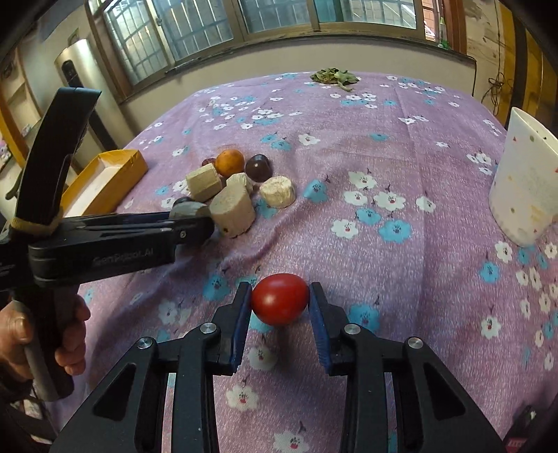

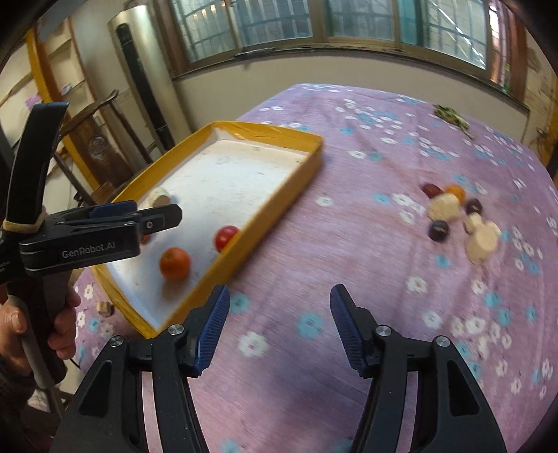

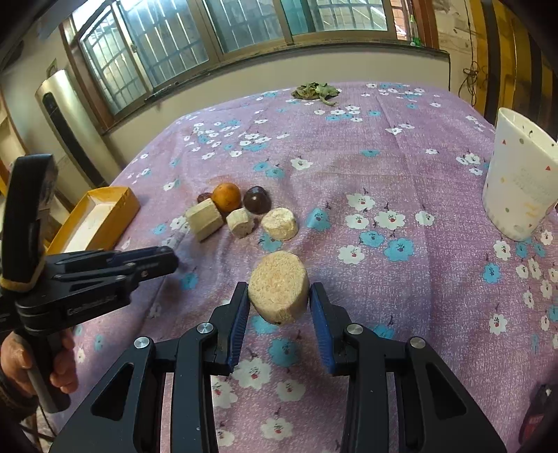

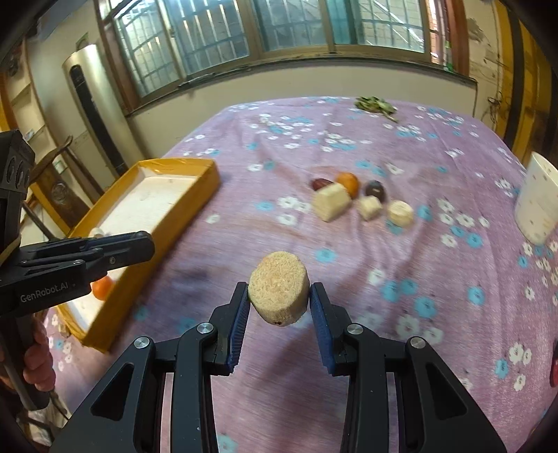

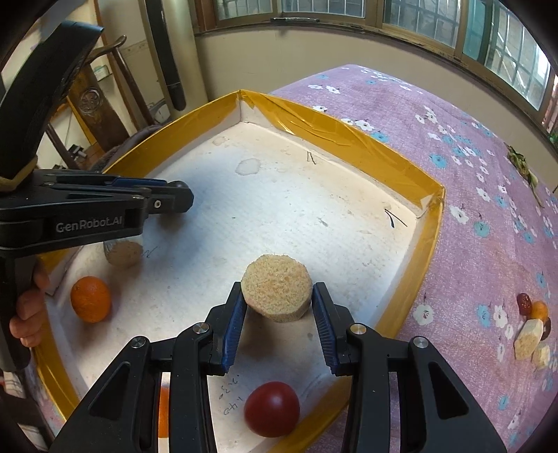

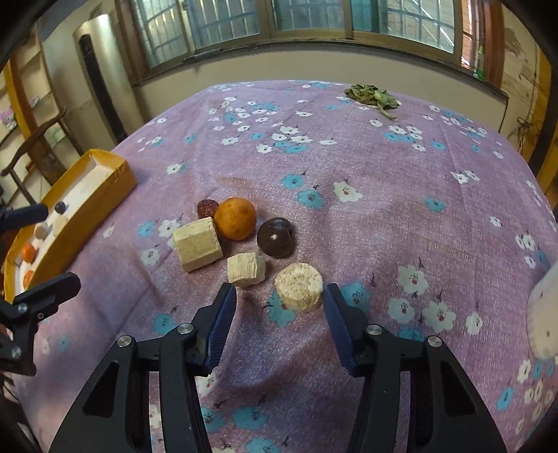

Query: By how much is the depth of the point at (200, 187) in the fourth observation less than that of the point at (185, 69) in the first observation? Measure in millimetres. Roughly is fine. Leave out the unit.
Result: 784
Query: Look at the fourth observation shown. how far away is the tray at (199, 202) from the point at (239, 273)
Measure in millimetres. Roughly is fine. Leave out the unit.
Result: 133
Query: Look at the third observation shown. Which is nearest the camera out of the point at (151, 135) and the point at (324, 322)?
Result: point at (324, 322)
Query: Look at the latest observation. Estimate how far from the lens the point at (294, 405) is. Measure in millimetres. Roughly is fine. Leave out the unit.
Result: 90
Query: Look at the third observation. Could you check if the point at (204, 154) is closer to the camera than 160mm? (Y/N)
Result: N
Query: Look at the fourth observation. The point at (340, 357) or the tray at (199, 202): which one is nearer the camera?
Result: point at (340, 357)
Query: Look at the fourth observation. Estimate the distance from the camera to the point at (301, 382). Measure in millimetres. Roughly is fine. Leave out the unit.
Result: 131
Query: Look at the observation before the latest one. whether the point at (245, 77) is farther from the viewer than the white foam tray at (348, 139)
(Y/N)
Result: Y
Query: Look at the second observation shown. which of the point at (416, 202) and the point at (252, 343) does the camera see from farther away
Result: point at (416, 202)
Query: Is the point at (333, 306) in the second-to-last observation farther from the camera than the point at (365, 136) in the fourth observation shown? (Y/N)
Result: N
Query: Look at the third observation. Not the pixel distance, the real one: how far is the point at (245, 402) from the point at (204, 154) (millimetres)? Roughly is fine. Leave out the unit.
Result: 367
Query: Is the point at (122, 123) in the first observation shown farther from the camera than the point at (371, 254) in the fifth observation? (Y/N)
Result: Y
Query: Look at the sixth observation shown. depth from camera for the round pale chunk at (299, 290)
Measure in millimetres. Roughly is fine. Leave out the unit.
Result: 119
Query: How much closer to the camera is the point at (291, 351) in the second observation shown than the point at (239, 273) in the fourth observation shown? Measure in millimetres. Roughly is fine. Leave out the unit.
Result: 56
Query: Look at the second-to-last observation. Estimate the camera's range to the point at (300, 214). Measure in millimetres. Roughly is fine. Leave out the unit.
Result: 161
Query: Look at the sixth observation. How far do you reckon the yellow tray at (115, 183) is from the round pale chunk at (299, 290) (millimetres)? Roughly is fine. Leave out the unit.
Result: 257
